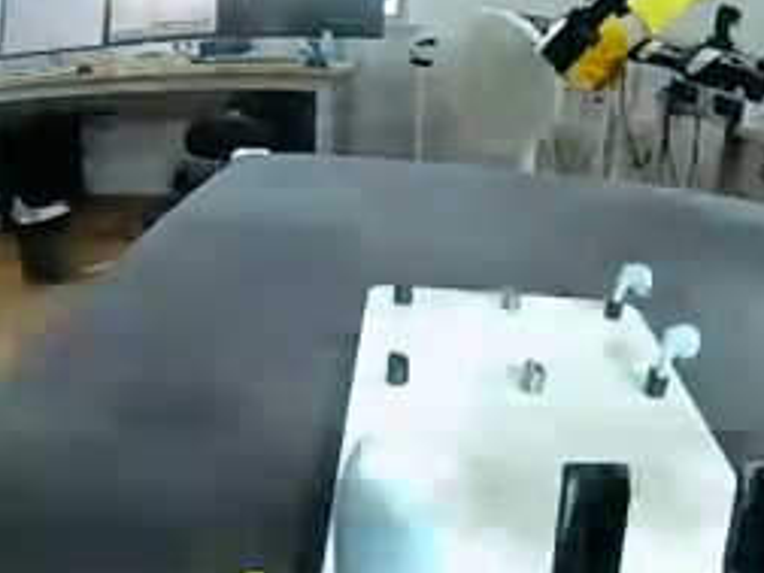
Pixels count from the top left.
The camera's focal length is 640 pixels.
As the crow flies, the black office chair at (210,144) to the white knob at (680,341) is 1856 mm.
